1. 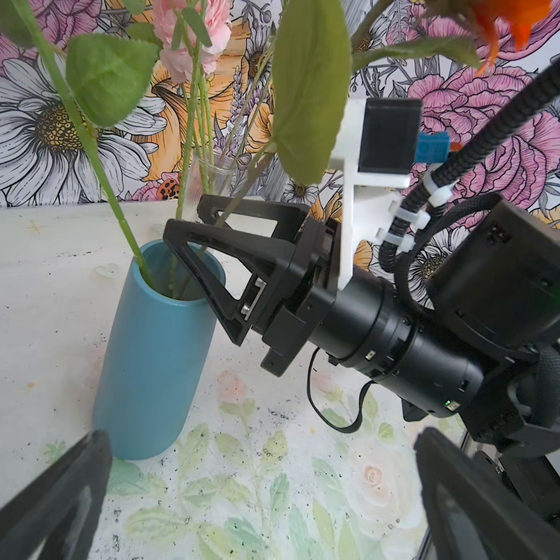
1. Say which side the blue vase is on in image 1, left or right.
left
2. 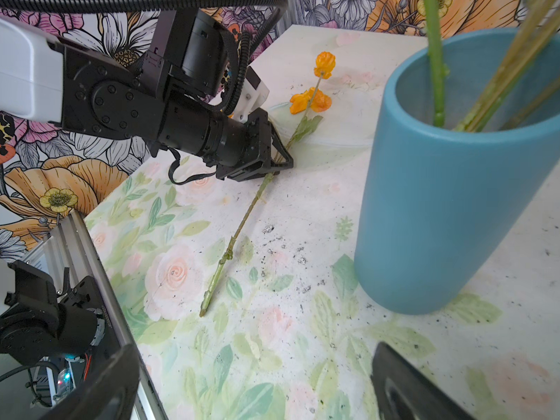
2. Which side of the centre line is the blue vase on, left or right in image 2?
right
